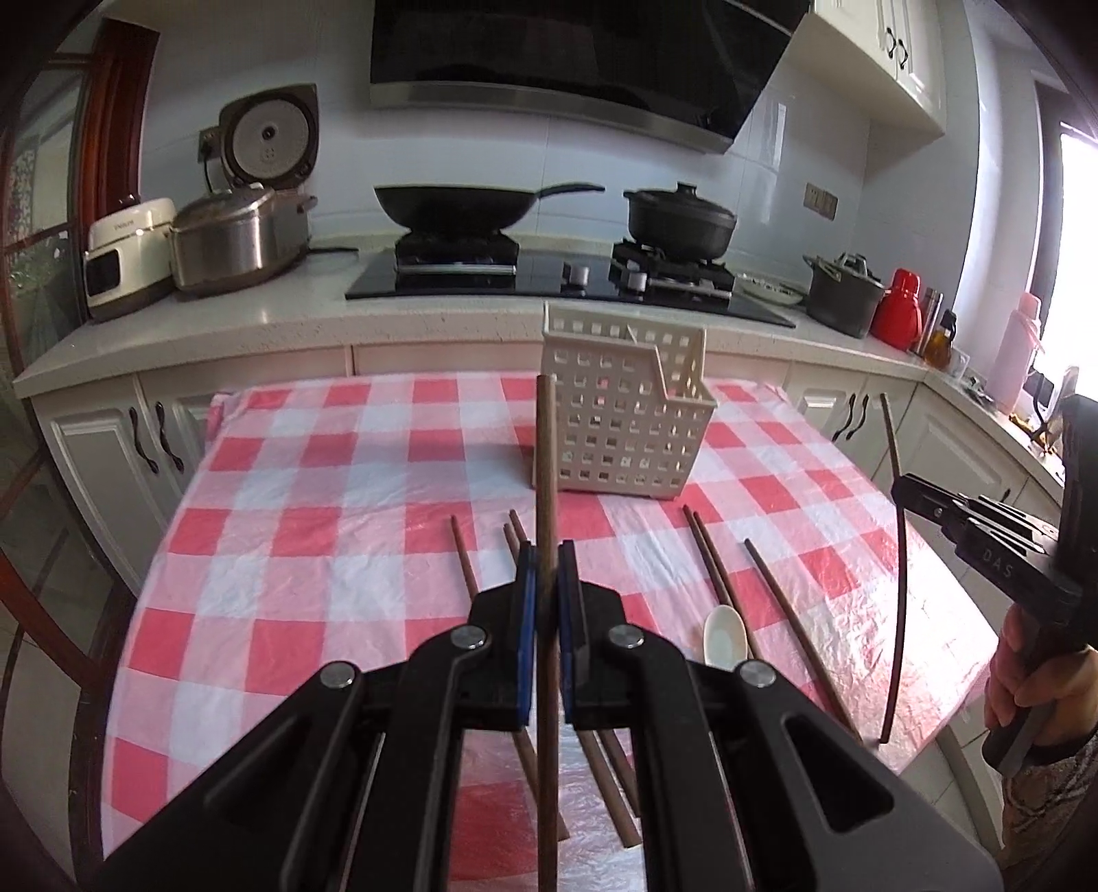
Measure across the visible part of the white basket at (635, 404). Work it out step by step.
True size ≈ 15.9 cm
Edge pixels: (617, 493), (634, 318)
Size in pixels = √((634 − 617)² + (493 − 318)²) = 176 px
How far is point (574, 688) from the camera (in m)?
0.07
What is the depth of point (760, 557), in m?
0.33
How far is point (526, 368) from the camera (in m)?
0.57
